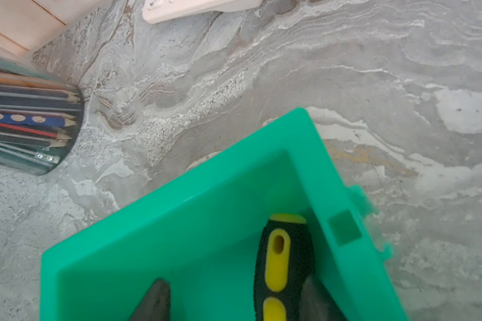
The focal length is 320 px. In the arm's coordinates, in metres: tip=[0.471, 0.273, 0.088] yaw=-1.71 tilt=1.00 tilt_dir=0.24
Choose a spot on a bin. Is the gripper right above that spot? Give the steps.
Bin: at (145, 224)
Going straight down, the gripper lands at: (314, 289)
Offset right in the picture ≈ -0.040 m
Offset up in the picture ≈ 0.022 m
Picture right, in the arm's axes = (cos(yaw), sin(yaw)) = (cos(-1.71), sin(-1.71)) = (-0.139, -0.990)
Picture up, in the arm's axes = (-sin(yaw), cos(yaw)) = (0.990, -0.139)
Move = offset right × picture right + offset up × picture up = -0.040 × (-0.139, -0.990) + 0.022 × (0.990, -0.139) = (0.027, 0.037) m
New position = tip + move = (0.471, 0.273) + (0.027, 0.037) = (0.498, 0.310) m
Distance to move = √(0.027² + 0.037²) = 0.046 m
Lined up (within 0.02 m)? 0.046 ≥ 0.02, so no
